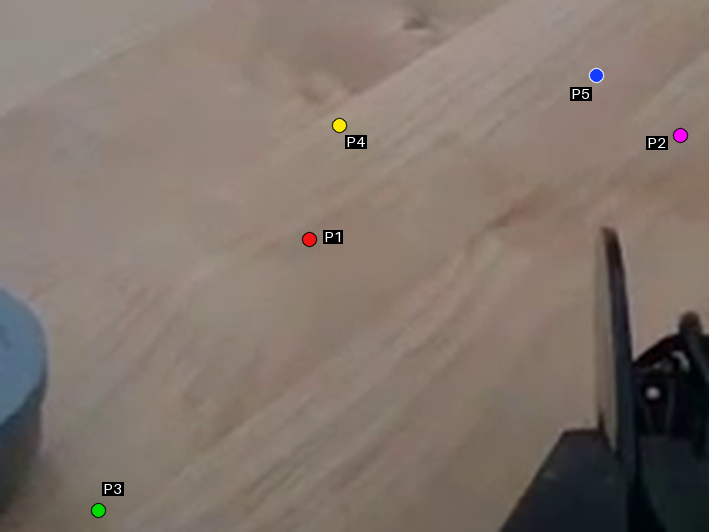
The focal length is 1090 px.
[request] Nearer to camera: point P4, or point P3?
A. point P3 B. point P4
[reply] A
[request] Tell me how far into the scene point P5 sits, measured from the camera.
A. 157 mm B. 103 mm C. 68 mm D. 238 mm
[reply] D
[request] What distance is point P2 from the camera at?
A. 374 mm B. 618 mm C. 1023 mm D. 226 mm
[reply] D
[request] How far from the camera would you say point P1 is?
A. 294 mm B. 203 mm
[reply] B
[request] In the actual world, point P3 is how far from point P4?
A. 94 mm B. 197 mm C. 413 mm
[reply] A
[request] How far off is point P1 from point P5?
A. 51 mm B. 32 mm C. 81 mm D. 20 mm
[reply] C
